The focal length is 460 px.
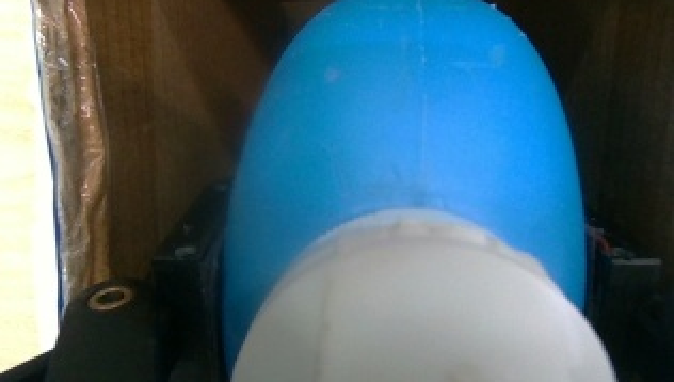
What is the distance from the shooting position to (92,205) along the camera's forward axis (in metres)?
0.074

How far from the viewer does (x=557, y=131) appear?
0.072m

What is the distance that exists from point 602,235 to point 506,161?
2.5 centimetres

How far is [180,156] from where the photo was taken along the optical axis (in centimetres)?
9.2

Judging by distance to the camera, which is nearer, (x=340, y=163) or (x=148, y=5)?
(x=340, y=163)

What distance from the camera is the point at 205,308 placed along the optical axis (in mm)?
73

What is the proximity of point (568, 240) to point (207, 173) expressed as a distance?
75mm

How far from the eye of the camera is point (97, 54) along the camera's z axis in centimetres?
7.3

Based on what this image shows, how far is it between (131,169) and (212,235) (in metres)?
0.017

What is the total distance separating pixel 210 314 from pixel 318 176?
2.9 centimetres

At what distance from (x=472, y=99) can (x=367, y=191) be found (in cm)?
2.0

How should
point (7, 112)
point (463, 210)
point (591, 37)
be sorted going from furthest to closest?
1. point (7, 112)
2. point (591, 37)
3. point (463, 210)

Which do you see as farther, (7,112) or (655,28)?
(7,112)

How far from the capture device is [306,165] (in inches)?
2.61

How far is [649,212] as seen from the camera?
0.071m

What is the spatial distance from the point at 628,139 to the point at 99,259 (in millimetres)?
86

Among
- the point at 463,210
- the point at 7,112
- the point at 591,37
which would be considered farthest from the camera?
the point at 7,112

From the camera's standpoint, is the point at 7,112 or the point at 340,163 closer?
the point at 340,163

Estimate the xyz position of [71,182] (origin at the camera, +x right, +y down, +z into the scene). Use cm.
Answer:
(-4.0, -0.1, 6.9)

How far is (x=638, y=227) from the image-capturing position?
0.074 m

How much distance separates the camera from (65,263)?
0.068 metres

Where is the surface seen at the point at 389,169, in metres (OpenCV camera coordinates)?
(0.007, -0.003, 0.063)

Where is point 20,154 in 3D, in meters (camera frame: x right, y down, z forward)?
(-0.184, -0.021, 0.264)
